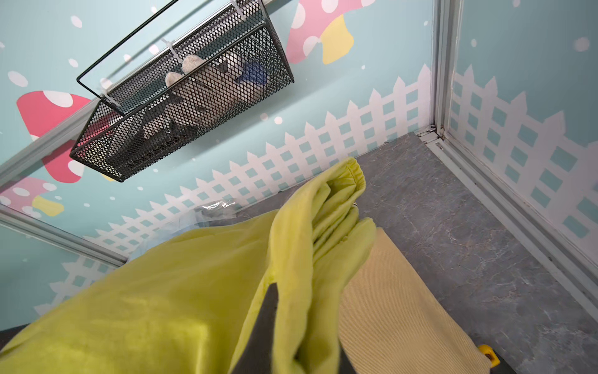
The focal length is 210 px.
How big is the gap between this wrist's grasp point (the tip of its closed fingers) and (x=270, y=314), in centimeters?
2.5

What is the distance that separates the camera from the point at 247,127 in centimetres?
54.8

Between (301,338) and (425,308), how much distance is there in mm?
332

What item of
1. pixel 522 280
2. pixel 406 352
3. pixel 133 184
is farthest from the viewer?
pixel 133 184

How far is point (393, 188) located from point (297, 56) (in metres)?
0.362

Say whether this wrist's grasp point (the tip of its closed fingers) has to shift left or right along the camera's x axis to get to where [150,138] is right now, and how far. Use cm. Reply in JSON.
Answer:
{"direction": "left", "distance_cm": 24.4}

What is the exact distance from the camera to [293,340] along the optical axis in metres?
0.064

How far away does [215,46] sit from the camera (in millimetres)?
394

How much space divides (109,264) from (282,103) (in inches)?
34.57

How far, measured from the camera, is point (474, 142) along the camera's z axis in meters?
0.497

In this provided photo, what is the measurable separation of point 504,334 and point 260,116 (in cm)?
58.1

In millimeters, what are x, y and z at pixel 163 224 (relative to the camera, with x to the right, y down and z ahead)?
(-465, 145, 741)

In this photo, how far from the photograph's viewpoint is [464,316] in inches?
13.09

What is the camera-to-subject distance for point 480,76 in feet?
1.368

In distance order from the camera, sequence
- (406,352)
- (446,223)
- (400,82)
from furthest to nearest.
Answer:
(400,82), (446,223), (406,352)

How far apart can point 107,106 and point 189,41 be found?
21.6 centimetres

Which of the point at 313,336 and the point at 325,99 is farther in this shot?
the point at 325,99

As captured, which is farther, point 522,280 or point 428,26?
point 428,26

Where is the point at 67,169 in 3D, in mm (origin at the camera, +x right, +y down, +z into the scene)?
(-603, -29, 555)

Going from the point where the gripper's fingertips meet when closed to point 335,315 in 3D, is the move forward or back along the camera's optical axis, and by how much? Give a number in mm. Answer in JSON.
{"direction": "back", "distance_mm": 23}

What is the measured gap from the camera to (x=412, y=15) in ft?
1.423

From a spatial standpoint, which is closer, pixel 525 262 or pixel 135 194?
pixel 525 262

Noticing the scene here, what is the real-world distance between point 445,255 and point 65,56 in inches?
31.80

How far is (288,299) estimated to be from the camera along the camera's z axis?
69mm

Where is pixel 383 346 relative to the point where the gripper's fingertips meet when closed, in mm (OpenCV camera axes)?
(129, 173, 208)

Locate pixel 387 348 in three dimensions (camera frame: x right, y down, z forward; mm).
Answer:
(134, 224, 300)

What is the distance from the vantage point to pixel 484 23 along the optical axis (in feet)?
1.195
